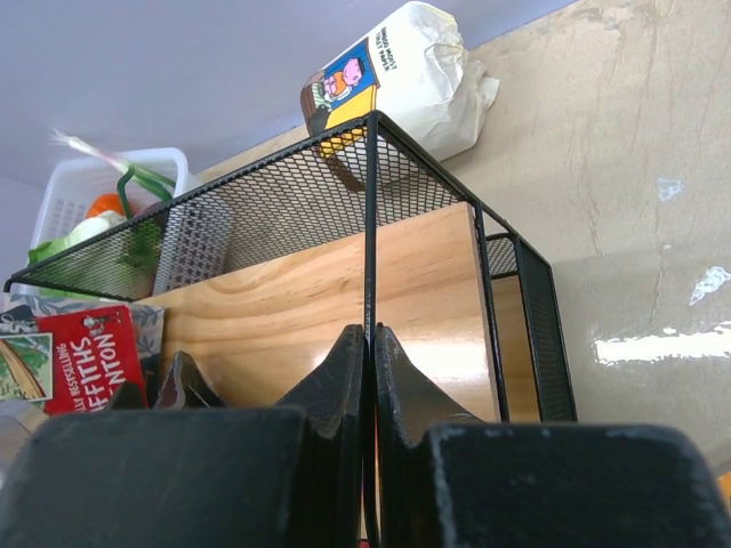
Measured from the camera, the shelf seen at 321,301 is 0.244 m away.
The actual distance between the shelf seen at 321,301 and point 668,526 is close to 0.221 m.
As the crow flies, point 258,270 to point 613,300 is 0.246 m.
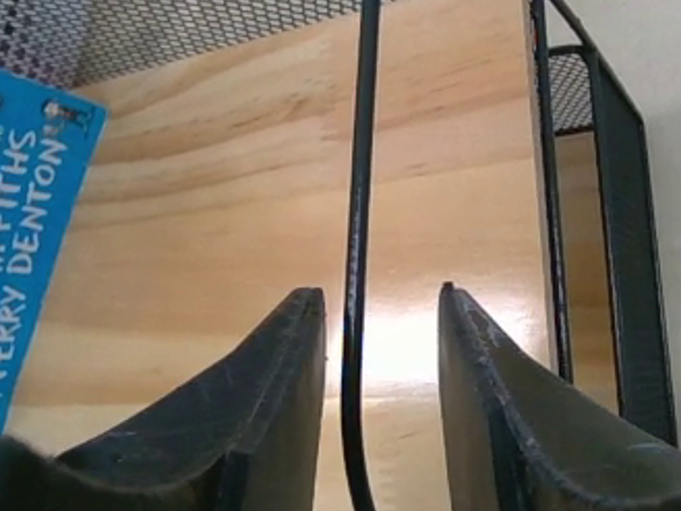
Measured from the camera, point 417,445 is 0.215 m away.
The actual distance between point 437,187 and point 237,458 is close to 0.156 m.
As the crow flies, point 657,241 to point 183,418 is 0.305 m.
